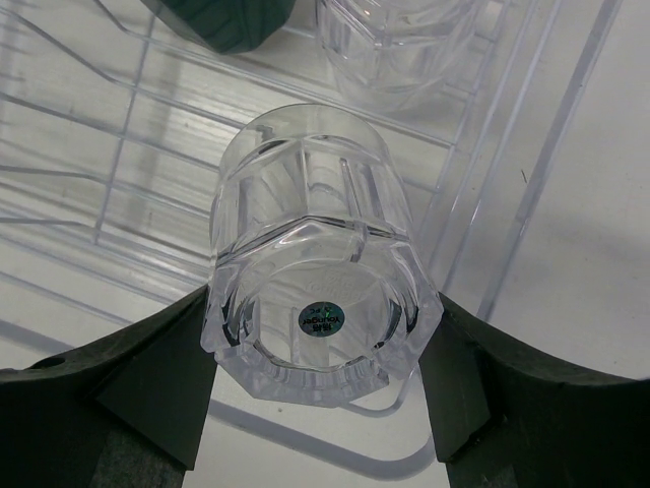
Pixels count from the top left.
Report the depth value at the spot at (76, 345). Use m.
Its depth is about 0.290m.
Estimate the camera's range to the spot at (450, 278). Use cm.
26.2cm or so.
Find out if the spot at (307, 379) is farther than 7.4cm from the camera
yes
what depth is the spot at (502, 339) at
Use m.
Roughly 0.092m.
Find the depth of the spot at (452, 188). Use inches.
It's 10.0in away.
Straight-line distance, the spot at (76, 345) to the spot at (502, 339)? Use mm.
Estimated: 306mm.
